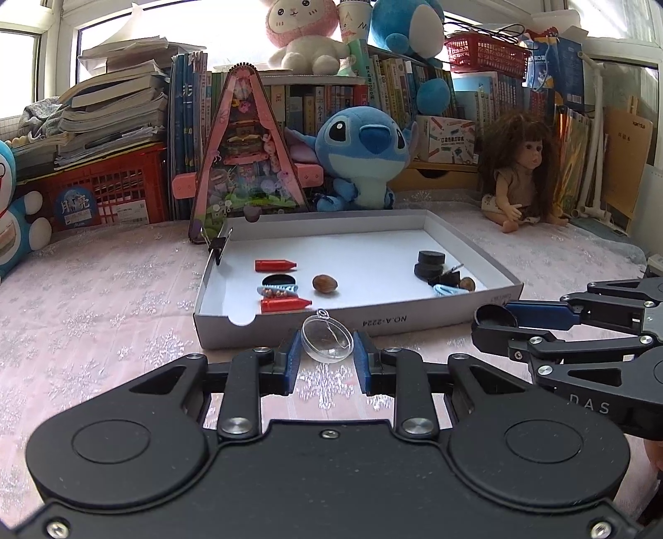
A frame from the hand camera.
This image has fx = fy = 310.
In this image, the depth of point x=490, y=205 is roughly 53 cm.
The distance of point x=490, y=205 from point x=197, y=98 is about 55 cm.
The image puts point x=156, y=304 at a depth of 27 cm.
Point x=165, y=231 lies at roughly 43 cm from the camera.
The distance between the camera and point x=300, y=105 comes out to 52 cm.
